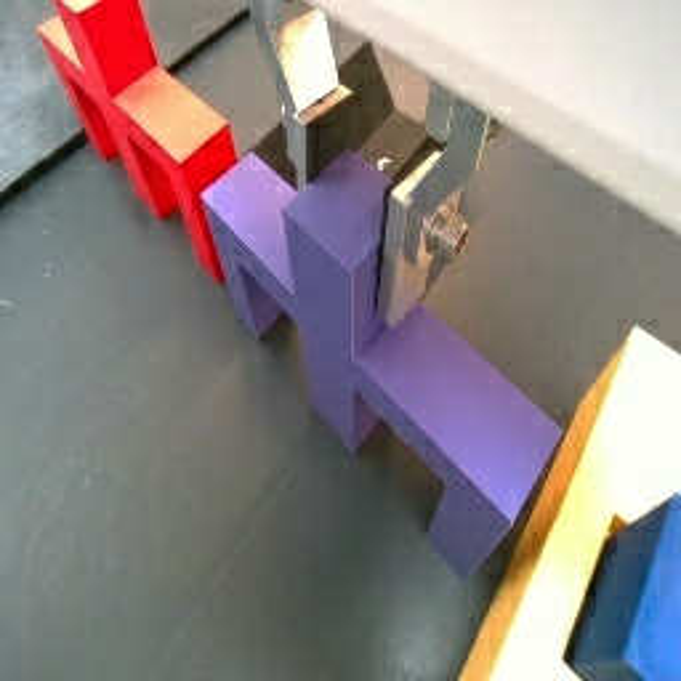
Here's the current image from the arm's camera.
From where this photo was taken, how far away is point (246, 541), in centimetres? It's about 19 centimetres away.
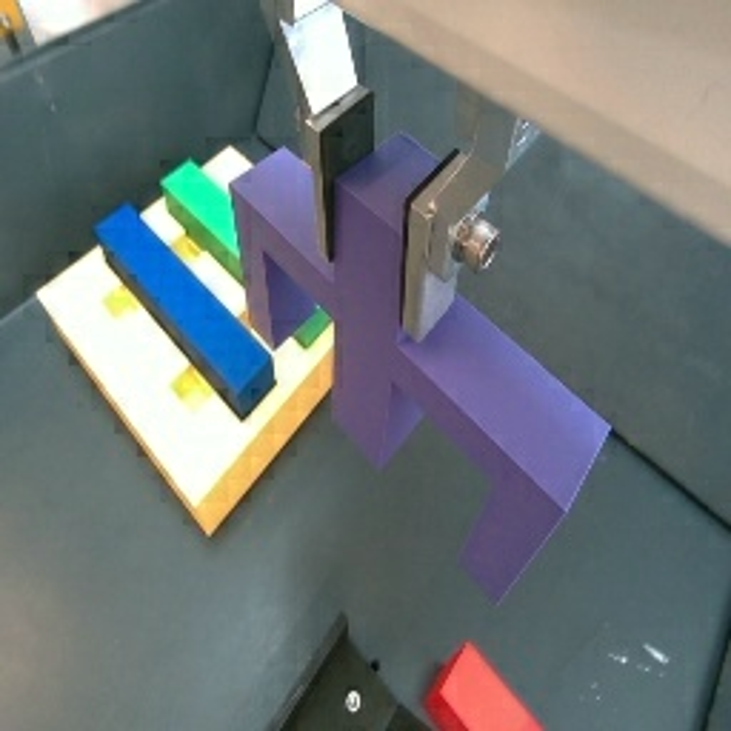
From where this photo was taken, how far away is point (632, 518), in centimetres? It's about 40 centimetres away.
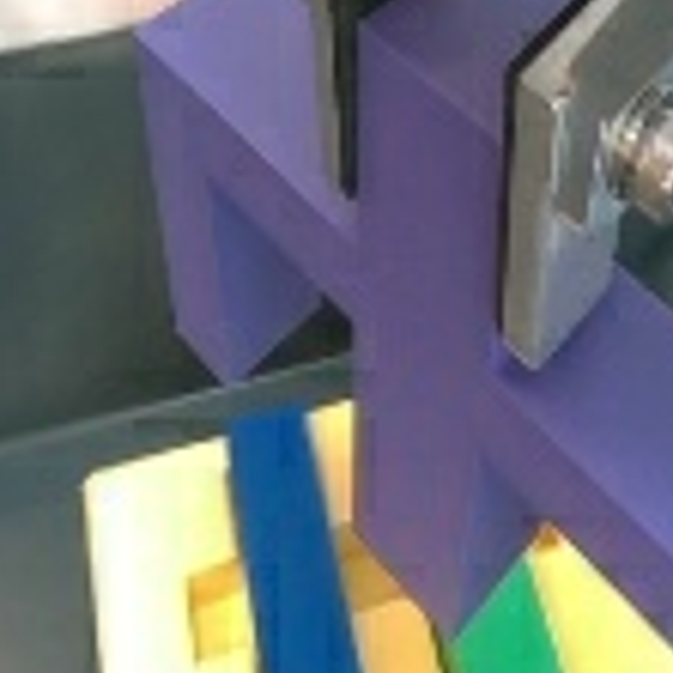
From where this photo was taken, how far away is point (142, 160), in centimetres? It's about 44 centimetres away.
